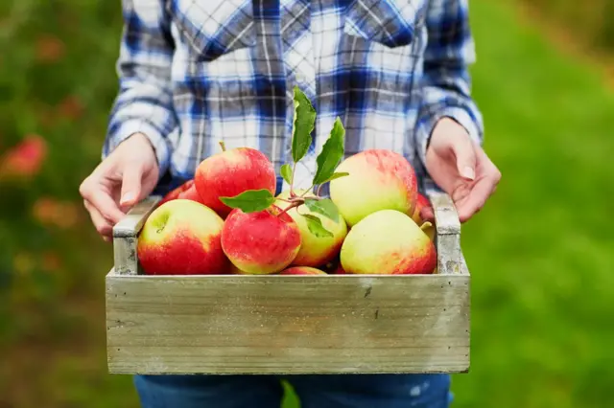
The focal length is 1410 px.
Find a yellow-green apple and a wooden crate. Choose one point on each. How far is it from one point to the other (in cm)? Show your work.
Yellow-green apple: at (388, 246), depth ≈ 126.1 cm
Wooden crate: at (288, 315), depth ≈ 123.5 cm
Difference in the image plane ≈ 10.7 cm
Depth difference = 126.1 − 123.5 = 2.6 cm
Total distance = √(difference in the image plane² + depth difference²) = √(10.7² + 2.6²) = 11.0 cm
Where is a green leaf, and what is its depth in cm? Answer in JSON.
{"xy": [301, 124], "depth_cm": 126.9}
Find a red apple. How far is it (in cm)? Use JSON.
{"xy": [182, 240], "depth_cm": 126.4}
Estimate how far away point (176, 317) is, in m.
1.24
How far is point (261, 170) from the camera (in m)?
1.31
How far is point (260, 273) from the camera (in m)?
1.25
